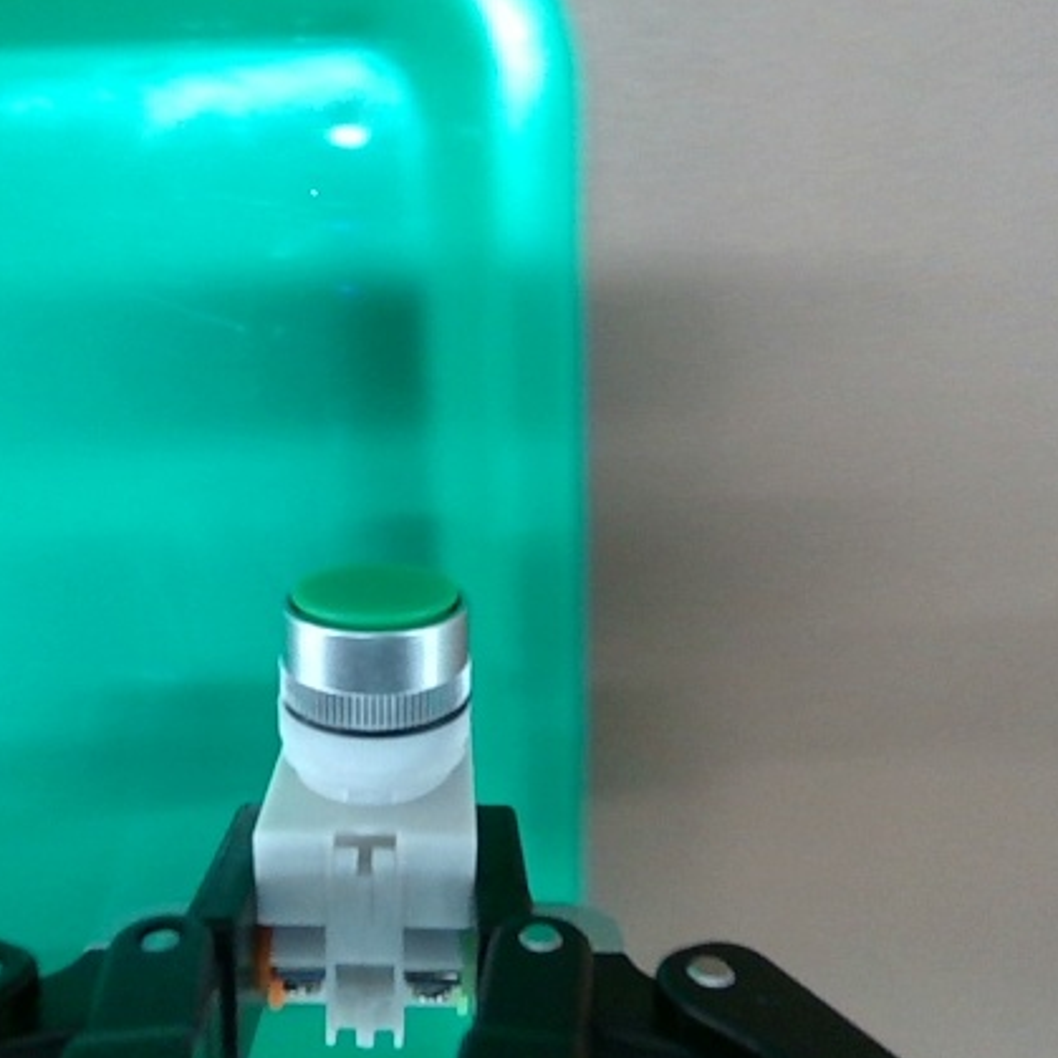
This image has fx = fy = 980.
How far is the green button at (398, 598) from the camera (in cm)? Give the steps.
Real size ≈ 2.3 cm
Endpoints: (291, 598), (458, 598)
Size in pixels = 458 − 291 = 167 px
Distance from the camera = focal length × real size / size in pixels = 980 × 2.3 / 167 = 13.5 cm
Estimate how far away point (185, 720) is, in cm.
21.7
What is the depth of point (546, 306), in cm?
16.8
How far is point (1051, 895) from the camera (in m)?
0.246
